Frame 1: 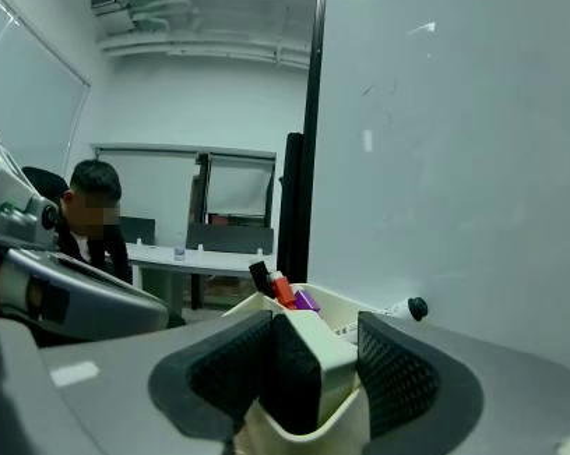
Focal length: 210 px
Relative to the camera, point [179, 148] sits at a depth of 210 cm.
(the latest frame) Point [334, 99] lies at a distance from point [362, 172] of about 9 cm.
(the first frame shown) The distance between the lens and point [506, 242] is 8 cm.
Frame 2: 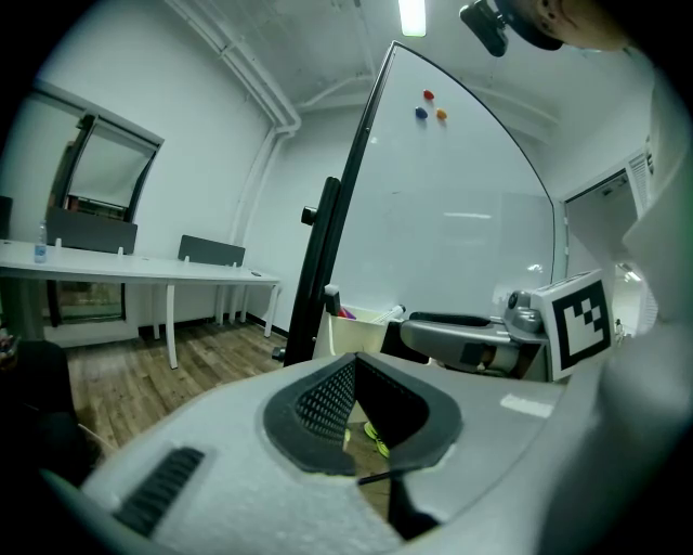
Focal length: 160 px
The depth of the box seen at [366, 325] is 19 cm.
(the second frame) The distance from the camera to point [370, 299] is 24 cm.
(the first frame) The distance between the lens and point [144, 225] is 198 cm.
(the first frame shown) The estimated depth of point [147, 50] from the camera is 173 cm.
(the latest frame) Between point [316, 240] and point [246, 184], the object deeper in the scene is point [246, 184].
